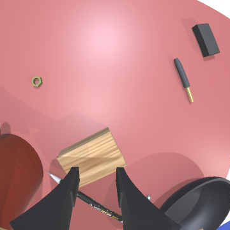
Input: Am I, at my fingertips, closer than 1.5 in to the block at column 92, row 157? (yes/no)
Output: Yes
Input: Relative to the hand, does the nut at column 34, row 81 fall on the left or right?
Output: Left
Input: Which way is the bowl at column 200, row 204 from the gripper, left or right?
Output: Right
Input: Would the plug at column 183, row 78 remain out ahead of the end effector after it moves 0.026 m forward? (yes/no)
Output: Yes
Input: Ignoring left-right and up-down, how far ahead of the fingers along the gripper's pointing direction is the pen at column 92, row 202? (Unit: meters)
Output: Approx. 0.028 m
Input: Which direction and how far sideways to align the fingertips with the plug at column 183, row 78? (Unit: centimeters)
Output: Right: 8.9 cm
